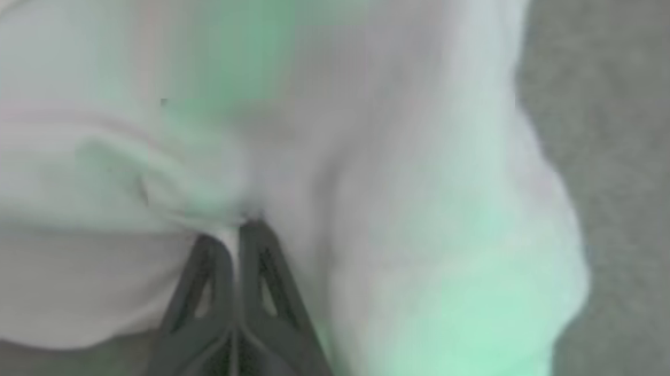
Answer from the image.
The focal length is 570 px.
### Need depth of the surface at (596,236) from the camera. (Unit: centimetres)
About 12.2 cm

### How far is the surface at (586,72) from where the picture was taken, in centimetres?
About 11.7 cm

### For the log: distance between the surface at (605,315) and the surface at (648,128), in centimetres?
About 3.8 cm

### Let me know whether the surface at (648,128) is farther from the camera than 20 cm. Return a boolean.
False

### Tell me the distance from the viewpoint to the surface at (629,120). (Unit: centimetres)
About 12.3 cm

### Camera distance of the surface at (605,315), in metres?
About 0.125 m

